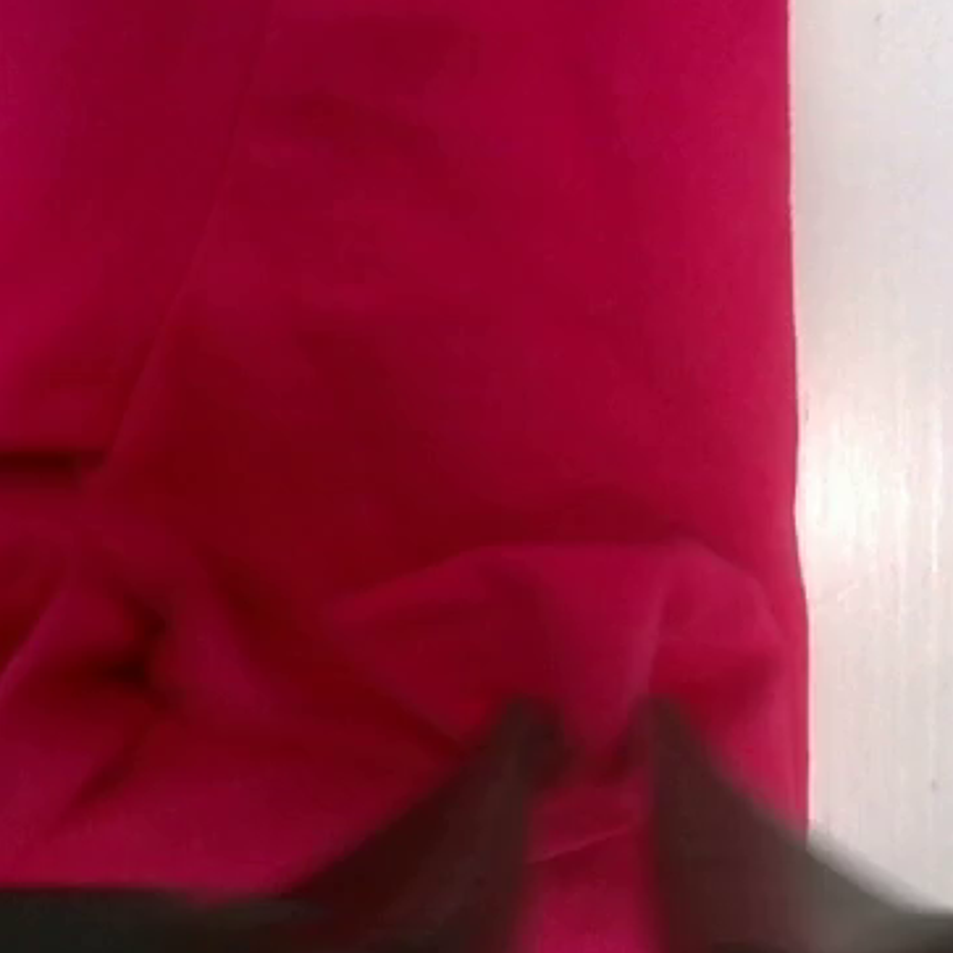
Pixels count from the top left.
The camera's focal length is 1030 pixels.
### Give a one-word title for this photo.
Fabric

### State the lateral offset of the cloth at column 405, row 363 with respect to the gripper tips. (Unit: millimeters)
left by 27

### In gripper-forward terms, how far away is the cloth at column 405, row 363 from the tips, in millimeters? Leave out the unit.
51

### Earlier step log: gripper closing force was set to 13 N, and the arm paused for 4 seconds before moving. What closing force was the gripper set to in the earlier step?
The gripper's closing force was set to 13 N.

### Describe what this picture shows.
A blurry, dark two-fingered gripper is over a wrinkled, deep pinkish-red cloth lying on a pale, shiny surface.

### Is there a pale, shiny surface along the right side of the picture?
Yes, a pale, shiny surface runs along the right side.

